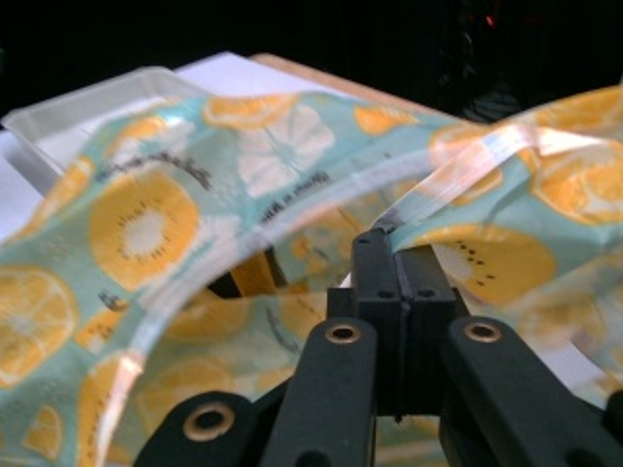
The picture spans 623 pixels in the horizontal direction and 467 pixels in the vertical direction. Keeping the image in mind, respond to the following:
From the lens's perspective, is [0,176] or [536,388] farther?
[0,176]

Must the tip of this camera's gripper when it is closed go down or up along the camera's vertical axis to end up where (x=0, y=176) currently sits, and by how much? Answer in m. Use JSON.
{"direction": "up", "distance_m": 0.070}

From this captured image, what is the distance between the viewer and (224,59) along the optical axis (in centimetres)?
71.8

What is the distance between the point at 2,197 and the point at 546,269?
52.6 cm

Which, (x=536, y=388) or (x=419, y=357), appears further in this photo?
(x=419, y=357)

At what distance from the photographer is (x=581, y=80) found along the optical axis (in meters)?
1.797

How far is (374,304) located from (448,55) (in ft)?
6.205

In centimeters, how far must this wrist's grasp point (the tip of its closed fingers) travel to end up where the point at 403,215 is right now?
1.4

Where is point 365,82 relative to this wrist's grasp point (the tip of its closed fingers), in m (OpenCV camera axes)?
(0.207, -0.636, 1.637)

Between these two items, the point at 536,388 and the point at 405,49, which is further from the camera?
the point at 405,49

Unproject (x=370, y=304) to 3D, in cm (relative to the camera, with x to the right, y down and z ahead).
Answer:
(1.1, 1.3, 7.7)

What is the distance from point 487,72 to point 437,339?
7.287ft

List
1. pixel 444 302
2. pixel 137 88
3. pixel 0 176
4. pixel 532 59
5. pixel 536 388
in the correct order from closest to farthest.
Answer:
1. pixel 536 388
2. pixel 444 302
3. pixel 0 176
4. pixel 137 88
5. pixel 532 59

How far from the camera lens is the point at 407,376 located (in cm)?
7.9

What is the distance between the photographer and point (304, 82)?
626 mm

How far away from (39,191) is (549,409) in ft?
1.733

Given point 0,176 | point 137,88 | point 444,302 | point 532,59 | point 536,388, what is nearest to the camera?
point 536,388

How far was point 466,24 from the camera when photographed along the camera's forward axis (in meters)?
1.762

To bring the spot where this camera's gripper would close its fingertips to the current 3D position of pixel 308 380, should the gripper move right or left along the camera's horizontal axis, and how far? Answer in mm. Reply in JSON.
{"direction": "left", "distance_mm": 20}

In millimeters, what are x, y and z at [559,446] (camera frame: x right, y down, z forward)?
(28, 24, 46)

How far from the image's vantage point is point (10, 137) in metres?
0.570

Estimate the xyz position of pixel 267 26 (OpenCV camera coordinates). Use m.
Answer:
(-0.152, -0.742, 1.529)

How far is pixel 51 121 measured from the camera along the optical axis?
556mm

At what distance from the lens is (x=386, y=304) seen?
0.077m

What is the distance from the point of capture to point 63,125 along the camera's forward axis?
56.4cm

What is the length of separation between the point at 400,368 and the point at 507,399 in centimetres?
2.7

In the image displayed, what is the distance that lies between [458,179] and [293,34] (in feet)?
5.498
